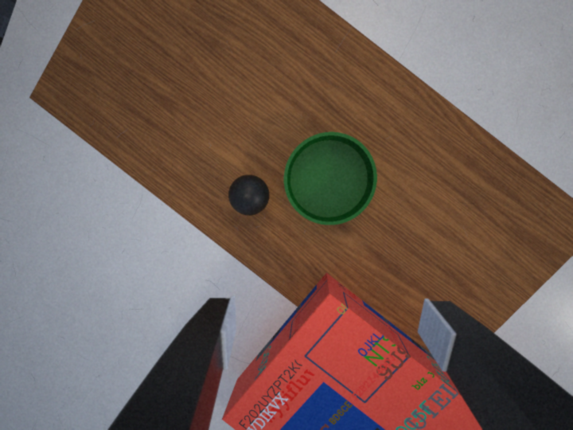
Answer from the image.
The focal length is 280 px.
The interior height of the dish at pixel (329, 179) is 25 mm.
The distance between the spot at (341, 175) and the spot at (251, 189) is 92 mm.
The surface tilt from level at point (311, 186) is 0°.
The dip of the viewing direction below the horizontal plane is 81°.
